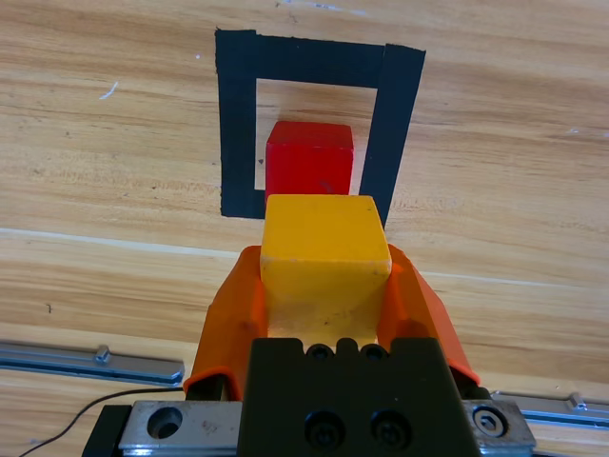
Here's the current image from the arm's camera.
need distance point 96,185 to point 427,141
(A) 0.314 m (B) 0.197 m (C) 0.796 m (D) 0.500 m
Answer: (B)
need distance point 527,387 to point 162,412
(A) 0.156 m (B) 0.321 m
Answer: (B)
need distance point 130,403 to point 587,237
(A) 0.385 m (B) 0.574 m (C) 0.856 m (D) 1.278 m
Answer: (A)
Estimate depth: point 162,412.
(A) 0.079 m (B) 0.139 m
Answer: (A)
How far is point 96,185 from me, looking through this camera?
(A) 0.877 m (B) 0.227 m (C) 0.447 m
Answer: (B)
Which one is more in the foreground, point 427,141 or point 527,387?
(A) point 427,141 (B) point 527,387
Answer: (A)
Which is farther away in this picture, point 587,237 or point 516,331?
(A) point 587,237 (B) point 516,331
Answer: (B)
